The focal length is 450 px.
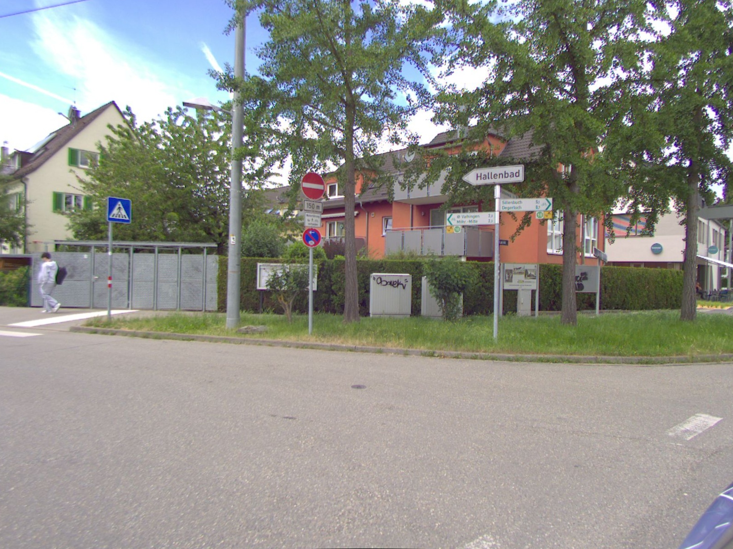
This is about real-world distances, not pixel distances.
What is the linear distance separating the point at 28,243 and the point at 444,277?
89.4 feet

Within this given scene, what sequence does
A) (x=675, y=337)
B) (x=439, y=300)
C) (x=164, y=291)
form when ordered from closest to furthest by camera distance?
(x=675, y=337) → (x=439, y=300) → (x=164, y=291)

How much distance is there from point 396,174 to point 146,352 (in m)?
7.47

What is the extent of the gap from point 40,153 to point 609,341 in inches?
1388

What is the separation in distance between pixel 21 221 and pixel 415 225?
70.8 feet

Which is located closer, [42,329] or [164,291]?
[42,329]

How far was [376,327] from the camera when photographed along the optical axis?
383 inches

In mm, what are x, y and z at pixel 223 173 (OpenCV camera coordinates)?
(-6951, -4753, 22147)

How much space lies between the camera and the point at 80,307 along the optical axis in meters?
16.2

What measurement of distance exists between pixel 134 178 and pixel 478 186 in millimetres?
14015

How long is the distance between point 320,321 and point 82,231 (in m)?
14.6

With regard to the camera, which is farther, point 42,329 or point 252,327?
point 42,329

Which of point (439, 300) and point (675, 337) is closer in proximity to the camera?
point (675, 337)

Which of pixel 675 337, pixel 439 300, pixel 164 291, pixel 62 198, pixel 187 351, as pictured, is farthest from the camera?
pixel 62 198

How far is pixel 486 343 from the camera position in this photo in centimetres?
875

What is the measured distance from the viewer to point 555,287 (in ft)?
57.3

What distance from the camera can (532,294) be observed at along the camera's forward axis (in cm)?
1664

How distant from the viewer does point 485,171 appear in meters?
9.30

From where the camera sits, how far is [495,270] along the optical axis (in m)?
16.4

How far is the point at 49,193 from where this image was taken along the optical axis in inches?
1097

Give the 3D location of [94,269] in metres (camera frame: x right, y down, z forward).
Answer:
(-9.18, -0.17, 15.41)

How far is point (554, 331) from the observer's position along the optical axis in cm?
938

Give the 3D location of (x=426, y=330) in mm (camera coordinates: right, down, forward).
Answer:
(1278, 1139, 9591)
